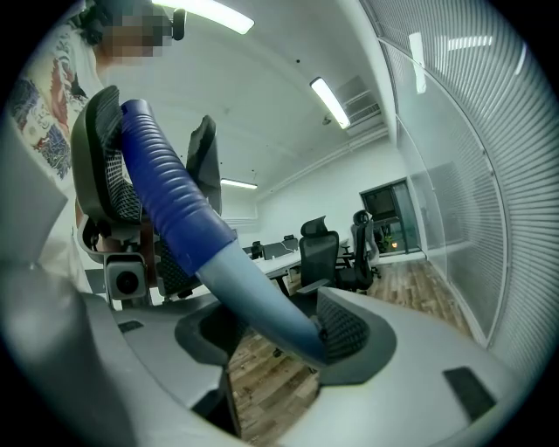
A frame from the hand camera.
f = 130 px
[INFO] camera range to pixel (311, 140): 3075 millimetres
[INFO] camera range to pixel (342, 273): 1393 millimetres
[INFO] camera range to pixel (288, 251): 2400 millimetres
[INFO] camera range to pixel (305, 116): 2382 millimetres
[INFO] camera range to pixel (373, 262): 2086 millimetres
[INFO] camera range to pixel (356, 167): 2925 millimetres
